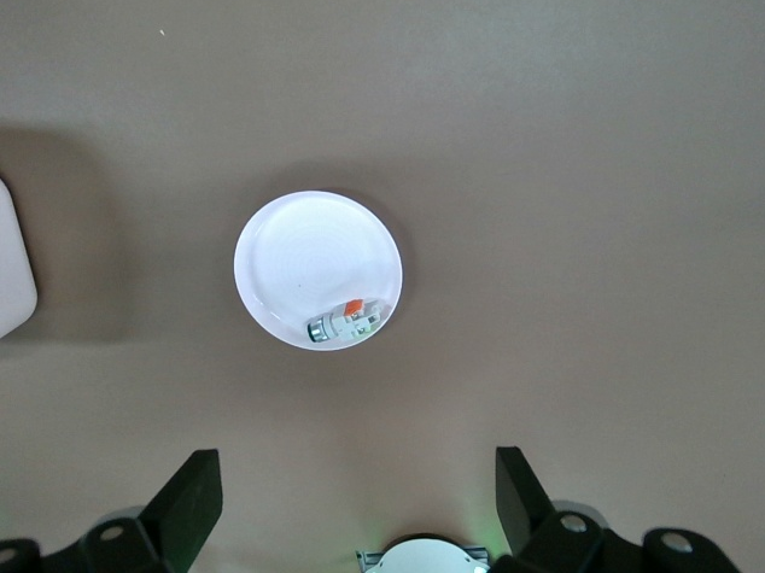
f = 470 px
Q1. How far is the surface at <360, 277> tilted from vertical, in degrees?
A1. approximately 88 degrees

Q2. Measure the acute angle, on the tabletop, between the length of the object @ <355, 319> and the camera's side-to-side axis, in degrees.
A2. approximately 15 degrees

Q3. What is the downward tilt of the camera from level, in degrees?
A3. approximately 68 degrees

